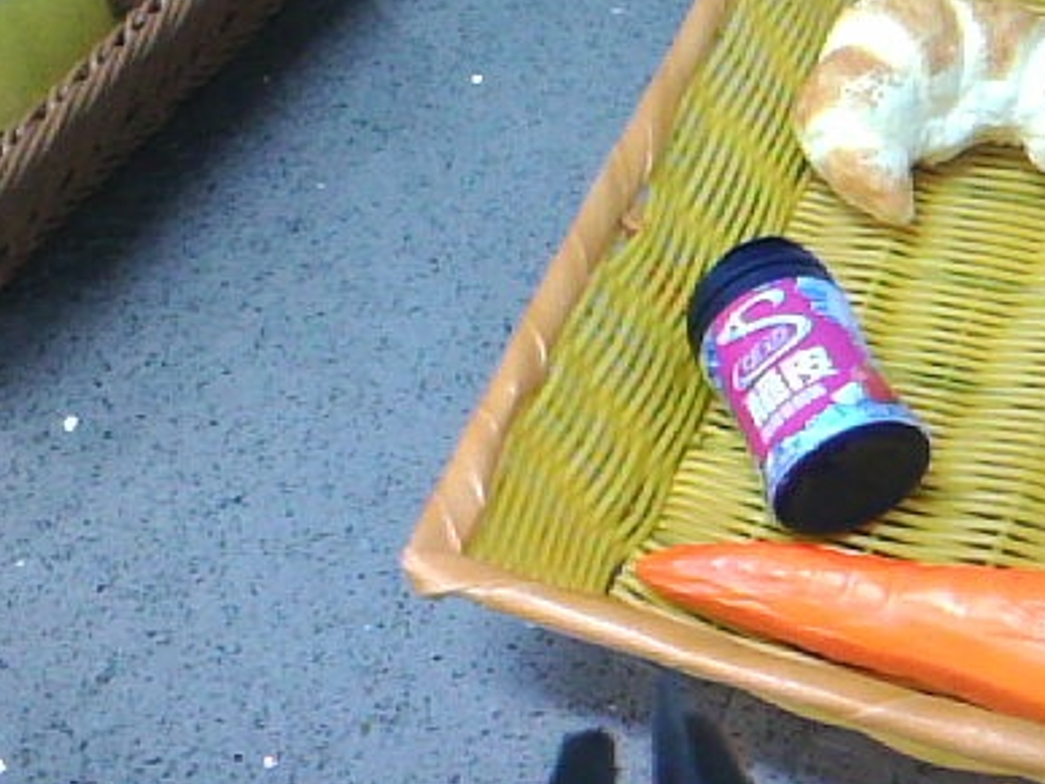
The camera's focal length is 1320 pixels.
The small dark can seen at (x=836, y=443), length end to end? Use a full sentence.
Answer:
The estimated length of the small dark can seen at (x=836, y=443) is 3.5 in.
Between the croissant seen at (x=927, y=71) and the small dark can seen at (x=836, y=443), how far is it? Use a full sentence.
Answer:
Taking depth into account, the small dark can seen at (x=836, y=443) and the croissant seen at (x=927, y=71) are 6.6 in apart.
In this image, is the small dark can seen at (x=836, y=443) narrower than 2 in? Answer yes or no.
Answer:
Yes
